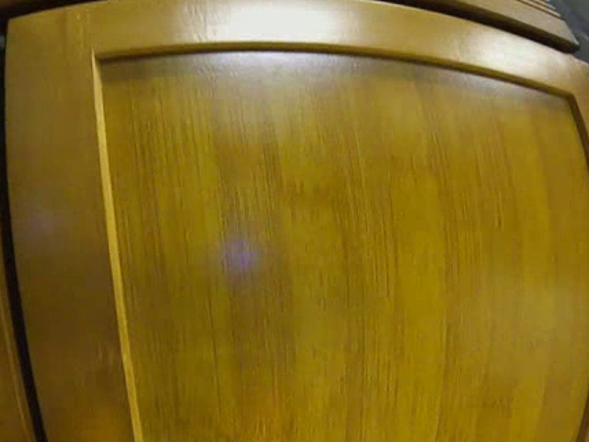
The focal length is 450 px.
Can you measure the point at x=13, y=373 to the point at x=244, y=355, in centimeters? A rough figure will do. 8 centimeters
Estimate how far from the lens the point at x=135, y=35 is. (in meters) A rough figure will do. 0.14 meters
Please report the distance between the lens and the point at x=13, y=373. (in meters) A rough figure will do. 0.12 meters
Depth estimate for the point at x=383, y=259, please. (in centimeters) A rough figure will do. 15 centimeters
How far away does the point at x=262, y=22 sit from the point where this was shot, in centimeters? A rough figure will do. 15 centimeters
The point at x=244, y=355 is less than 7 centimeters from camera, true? No
